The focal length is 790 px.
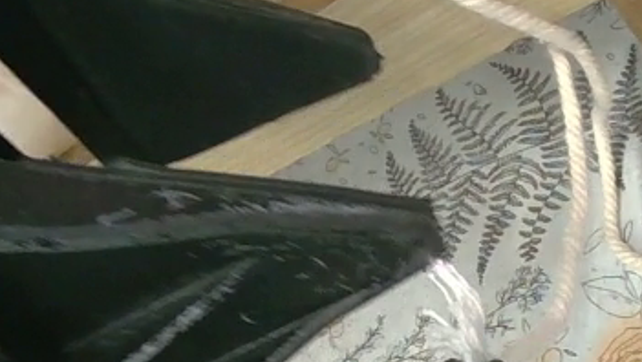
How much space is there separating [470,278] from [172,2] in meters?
0.170

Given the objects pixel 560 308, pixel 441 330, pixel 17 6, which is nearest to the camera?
pixel 17 6

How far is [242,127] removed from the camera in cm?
21.5

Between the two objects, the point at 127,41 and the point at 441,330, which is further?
the point at 441,330

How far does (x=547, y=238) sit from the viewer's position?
293 millimetres

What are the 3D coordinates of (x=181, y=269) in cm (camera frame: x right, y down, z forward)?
(-2.4, 1.6, 14.6)

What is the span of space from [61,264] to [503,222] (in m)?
0.205

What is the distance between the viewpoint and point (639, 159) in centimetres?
27.8

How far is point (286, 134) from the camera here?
11.06 inches

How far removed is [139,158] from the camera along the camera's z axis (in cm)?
21.9

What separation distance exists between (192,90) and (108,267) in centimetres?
7.4

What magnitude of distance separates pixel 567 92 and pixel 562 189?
0.037 metres

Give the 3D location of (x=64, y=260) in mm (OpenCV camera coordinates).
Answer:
(-41, 14, 141)

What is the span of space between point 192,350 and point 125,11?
0.258ft

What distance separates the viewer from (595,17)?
318mm

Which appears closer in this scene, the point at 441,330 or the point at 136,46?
the point at 136,46

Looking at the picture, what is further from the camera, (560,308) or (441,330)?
(441,330)

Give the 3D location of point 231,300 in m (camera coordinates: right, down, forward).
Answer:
(-0.016, 0.023, 0.153)

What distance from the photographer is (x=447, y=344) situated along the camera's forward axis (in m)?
0.308

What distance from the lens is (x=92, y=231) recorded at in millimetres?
129

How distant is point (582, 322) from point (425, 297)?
7.6 centimetres

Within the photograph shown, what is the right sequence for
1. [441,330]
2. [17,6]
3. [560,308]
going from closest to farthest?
[17,6] < [560,308] < [441,330]

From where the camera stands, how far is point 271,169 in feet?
0.992
